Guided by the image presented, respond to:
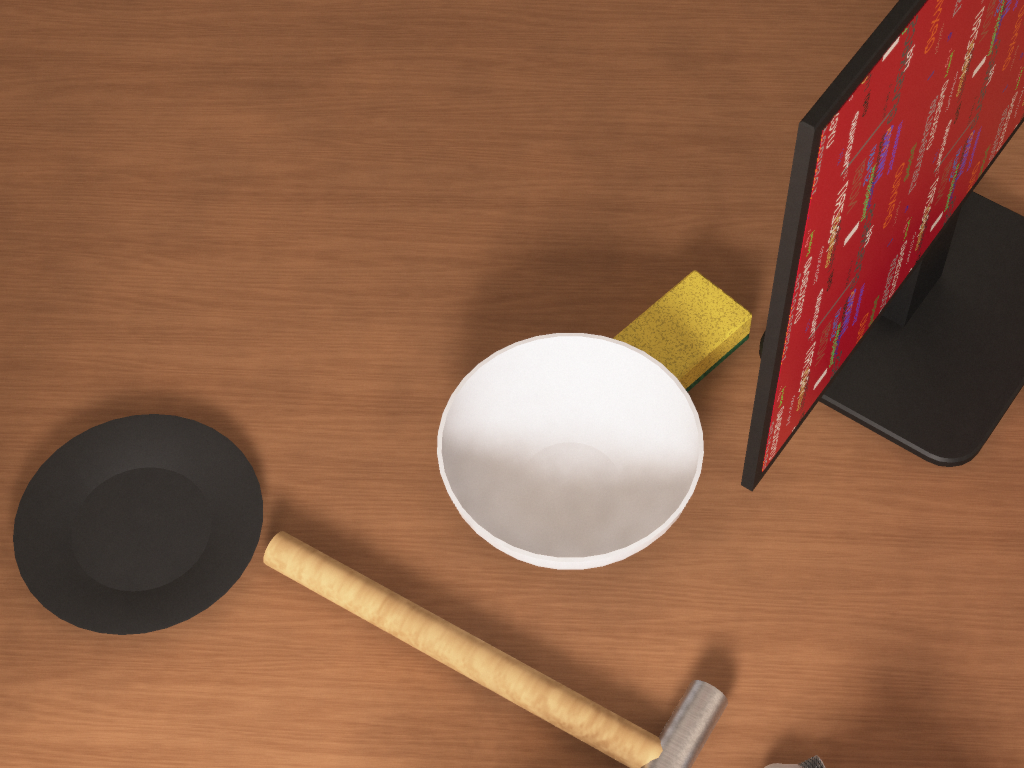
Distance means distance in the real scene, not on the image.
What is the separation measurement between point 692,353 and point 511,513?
169 millimetres

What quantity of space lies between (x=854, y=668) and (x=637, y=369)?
24.3 cm

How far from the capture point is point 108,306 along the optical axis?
1341 millimetres

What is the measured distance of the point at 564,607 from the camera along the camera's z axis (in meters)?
1.202

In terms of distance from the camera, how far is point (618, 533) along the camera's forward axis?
4.008 ft

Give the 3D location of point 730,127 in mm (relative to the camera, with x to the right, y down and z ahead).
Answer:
(168, -197, 1417)

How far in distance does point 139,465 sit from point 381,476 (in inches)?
6.55

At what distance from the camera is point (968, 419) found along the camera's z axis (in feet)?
4.133

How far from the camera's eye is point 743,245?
4.450ft

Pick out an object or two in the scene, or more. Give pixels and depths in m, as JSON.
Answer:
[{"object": "monitor", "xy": [880, 225], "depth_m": 1.025}, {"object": "bowl", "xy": [570, 450], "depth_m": 1.261}]

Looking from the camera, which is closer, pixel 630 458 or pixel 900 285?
pixel 900 285

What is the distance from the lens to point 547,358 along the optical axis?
4.118 ft

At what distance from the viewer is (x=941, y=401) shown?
126.8 centimetres

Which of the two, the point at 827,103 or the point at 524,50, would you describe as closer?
the point at 827,103

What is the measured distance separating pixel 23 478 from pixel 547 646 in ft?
1.251

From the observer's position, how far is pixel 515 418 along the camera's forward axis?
1263 millimetres

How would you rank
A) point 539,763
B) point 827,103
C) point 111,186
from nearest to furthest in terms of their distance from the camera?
point 827,103 → point 539,763 → point 111,186

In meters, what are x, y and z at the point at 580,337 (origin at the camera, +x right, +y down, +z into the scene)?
(0.046, -0.031, 1.243)
